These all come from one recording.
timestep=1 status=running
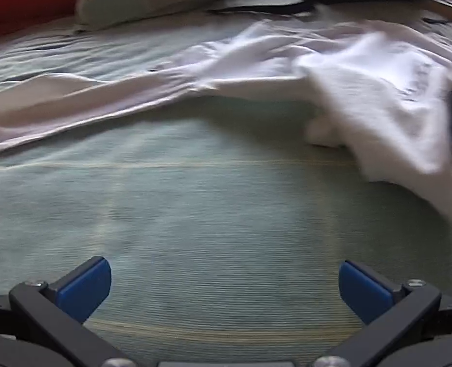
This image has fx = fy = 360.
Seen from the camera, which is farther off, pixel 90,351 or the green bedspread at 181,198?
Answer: the green bedspread at 181,198
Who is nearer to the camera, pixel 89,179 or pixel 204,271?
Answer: pixel 204,271
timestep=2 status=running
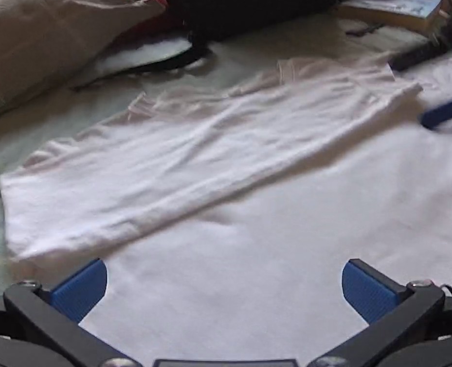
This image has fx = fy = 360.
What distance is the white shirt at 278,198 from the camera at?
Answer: 0.245 meters
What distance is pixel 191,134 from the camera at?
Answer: 0.329 meters
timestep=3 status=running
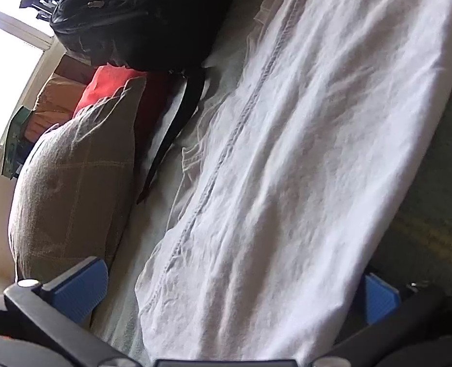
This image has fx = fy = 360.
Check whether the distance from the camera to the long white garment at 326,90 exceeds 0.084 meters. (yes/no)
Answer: yes
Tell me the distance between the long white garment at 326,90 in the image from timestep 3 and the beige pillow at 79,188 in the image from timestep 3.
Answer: 0.452 meters
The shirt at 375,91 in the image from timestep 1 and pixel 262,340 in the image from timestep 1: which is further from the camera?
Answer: the shirt at 375,91 in the image from timestep 1
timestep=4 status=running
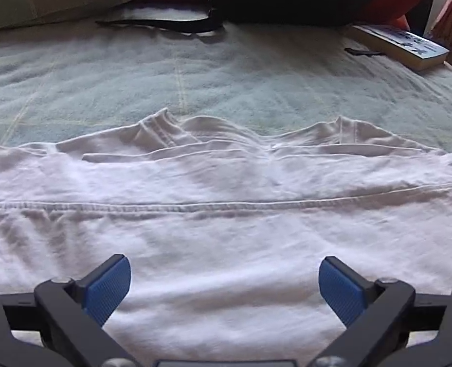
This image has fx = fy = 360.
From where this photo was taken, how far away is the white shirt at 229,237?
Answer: 0.220 meters
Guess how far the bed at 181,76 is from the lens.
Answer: 0.398 meters
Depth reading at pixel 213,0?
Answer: 0.623 meters
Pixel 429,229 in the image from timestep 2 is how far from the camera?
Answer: 0.205 meters
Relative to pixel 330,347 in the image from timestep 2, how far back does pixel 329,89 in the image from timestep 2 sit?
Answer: 0.210 meters
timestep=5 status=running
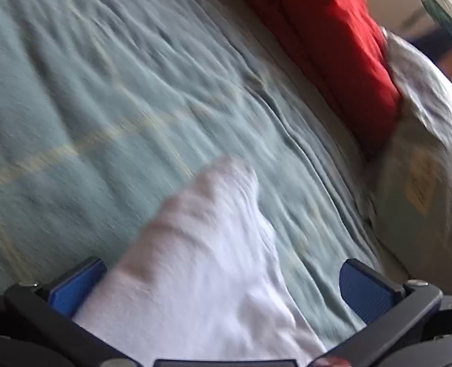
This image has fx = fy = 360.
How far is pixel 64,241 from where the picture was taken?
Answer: 0.175 meters
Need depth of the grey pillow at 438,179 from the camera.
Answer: 0.538 meters
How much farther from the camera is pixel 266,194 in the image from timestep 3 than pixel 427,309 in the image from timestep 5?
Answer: 0.128 meters
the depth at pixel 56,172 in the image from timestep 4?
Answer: 0.236 meters
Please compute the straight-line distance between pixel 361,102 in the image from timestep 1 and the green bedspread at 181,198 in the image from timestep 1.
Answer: 0.147 meters
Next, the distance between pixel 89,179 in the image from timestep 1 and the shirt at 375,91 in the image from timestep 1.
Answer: 0.238 meters
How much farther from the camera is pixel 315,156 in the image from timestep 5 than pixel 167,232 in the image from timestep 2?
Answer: 0.236 meters
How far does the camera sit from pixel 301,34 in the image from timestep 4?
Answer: 0.619 meters
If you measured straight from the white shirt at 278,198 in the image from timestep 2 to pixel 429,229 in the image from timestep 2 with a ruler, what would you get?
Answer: 0.104 meters
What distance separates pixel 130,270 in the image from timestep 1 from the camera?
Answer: 0.219 meters
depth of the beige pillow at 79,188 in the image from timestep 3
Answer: 0.537 meters
